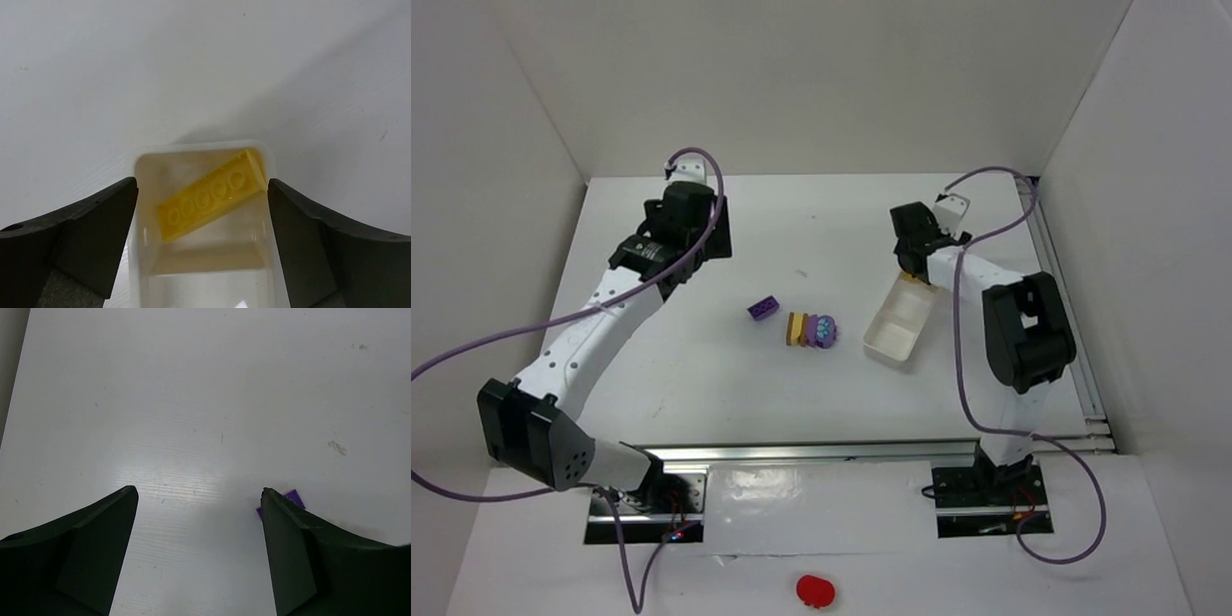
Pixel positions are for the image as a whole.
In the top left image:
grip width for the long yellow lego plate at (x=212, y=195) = 30 mm
